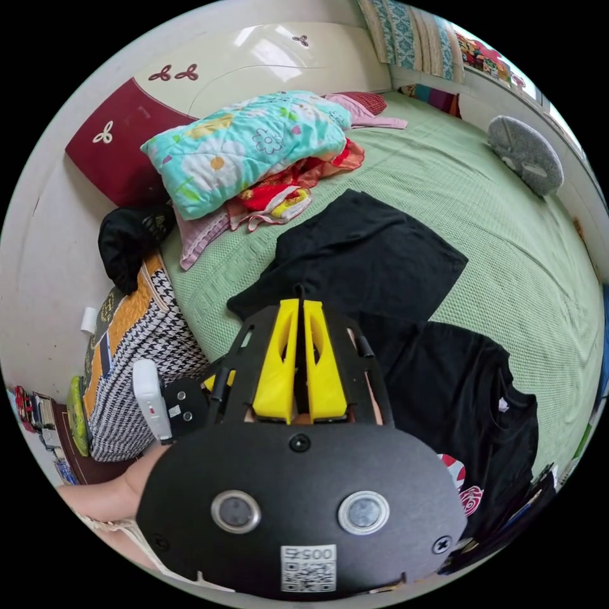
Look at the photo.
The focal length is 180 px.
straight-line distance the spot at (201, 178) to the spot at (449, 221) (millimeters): 506
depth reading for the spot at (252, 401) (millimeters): 61
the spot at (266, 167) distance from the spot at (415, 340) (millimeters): 429
